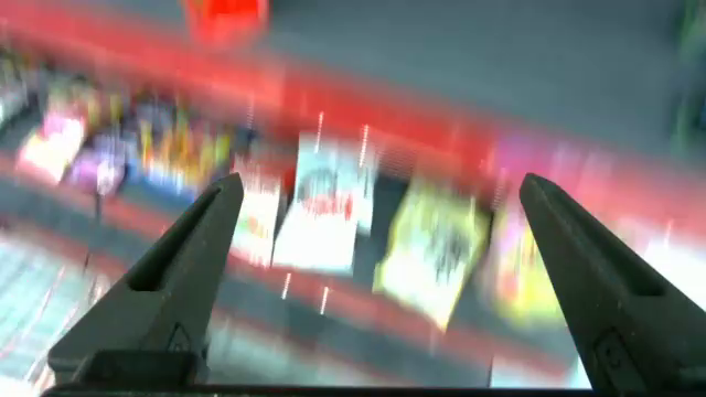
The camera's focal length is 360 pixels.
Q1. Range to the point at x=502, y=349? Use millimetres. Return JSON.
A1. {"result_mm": 581}

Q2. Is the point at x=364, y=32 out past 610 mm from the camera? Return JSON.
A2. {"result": false}

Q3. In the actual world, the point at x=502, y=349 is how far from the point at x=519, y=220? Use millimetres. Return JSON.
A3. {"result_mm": 225}

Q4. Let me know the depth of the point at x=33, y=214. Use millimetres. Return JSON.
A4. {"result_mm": 1097}

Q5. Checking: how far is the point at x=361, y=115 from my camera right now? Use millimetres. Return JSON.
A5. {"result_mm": 250}

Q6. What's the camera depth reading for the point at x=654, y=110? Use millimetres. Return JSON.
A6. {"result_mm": 241}

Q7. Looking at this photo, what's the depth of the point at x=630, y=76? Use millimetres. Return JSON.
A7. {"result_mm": 261}

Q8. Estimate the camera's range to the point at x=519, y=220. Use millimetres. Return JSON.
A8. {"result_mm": 501}

